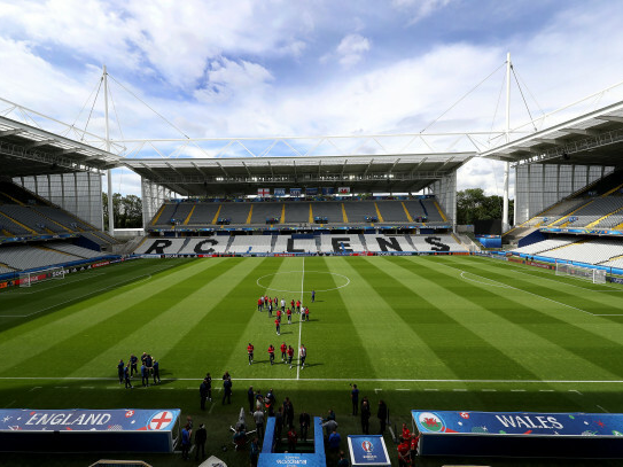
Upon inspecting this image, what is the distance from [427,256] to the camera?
50202 millimetres

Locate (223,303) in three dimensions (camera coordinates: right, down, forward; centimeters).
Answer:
(-663, 523, 2326)

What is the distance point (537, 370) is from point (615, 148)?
42.0 metres

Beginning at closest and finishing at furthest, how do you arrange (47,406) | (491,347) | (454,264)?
(47,406) → (491,347) → (454,264)

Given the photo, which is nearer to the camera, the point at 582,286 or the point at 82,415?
the point at 82,415

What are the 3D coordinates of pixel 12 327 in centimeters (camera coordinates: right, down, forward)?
(-1786, 560, 1817)

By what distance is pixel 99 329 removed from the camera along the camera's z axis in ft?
58.6

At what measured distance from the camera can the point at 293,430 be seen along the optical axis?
940 cm

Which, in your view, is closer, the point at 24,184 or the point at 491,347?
the point at 491,347

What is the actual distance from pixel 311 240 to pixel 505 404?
48.4 meters

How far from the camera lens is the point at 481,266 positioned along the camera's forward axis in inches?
1540

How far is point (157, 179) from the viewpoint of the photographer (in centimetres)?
6167

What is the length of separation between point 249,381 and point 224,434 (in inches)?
116

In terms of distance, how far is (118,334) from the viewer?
17198mm

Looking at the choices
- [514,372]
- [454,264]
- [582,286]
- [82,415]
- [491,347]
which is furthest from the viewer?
[454,264]

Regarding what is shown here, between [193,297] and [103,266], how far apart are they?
25320mm

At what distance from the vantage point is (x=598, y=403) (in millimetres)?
11149

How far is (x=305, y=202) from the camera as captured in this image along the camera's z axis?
68.5 m

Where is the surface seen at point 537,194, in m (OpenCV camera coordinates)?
(39.24, -6.79, 55.68)

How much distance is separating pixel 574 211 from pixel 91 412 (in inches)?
2392

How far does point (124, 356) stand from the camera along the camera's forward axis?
14.7m

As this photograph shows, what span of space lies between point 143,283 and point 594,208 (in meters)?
59.3

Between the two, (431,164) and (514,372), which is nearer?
(514,372)
